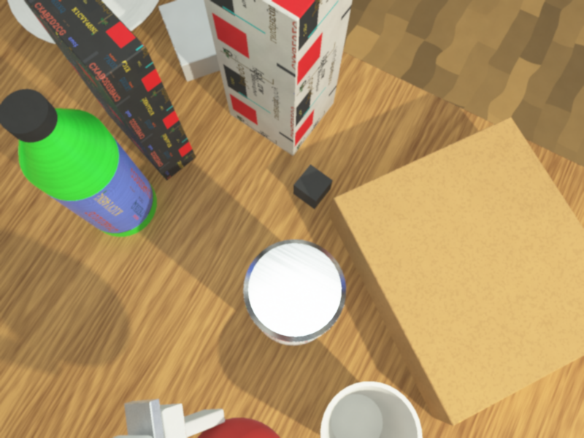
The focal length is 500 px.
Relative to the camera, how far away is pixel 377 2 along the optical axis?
133.3cm

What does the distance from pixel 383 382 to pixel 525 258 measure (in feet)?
0.534

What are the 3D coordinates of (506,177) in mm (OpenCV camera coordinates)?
(188, -36, 436)

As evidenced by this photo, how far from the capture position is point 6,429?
428 mm

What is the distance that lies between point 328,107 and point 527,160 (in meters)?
0.195

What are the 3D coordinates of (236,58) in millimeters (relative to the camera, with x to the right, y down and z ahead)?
(-43, -127, 391)

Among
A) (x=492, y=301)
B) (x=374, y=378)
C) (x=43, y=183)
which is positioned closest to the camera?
(x=43, y=183)

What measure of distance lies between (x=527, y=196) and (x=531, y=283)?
7.7 centimetres

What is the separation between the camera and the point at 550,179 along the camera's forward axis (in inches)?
17.17

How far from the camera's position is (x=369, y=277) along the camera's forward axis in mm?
434

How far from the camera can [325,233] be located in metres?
0.478

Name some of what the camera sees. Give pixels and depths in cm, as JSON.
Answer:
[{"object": "block", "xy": [312, 186], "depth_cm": 46.3}, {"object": "can", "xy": [294, 291], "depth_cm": 35.3}, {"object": "bottle", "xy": [78, 163], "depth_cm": 33.7}, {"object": "box", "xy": [471, 269], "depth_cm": 41.4}]

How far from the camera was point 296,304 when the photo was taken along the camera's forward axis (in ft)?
1.150

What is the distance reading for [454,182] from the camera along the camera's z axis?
435 mm

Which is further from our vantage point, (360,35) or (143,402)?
(360,35)

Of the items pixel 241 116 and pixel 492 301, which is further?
pixel 241 116

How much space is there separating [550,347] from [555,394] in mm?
73

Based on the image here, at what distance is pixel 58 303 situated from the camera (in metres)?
0.458
